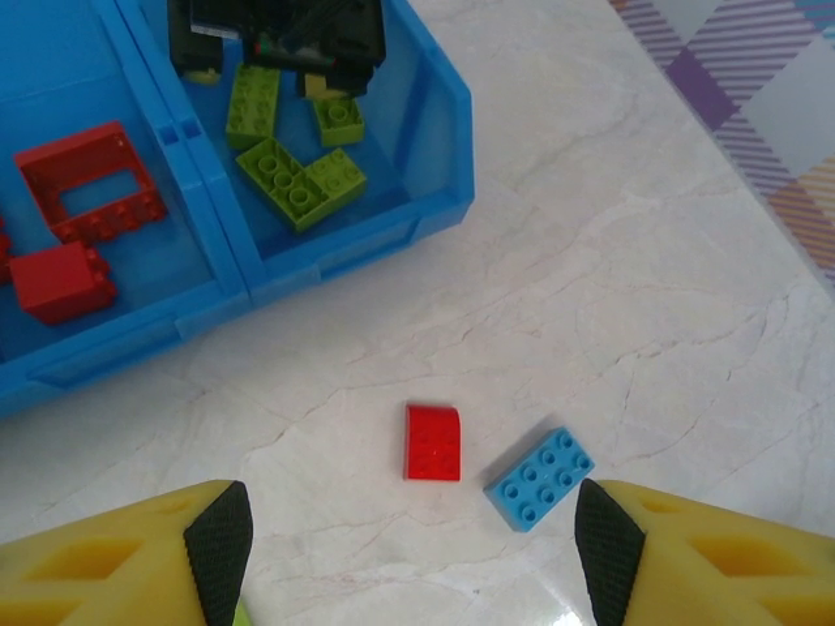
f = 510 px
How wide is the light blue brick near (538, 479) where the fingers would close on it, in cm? About 3.3 cm, judging by the image.
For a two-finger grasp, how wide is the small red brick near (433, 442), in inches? Somewhere near 1.3 in.
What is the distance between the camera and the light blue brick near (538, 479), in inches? 12.1 in, roughly.
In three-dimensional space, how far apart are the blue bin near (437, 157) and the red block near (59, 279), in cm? Around 23.2 cm.
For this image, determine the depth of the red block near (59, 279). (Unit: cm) Around 28.5 cm.
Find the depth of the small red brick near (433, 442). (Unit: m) Its depth is about 0.310 m.
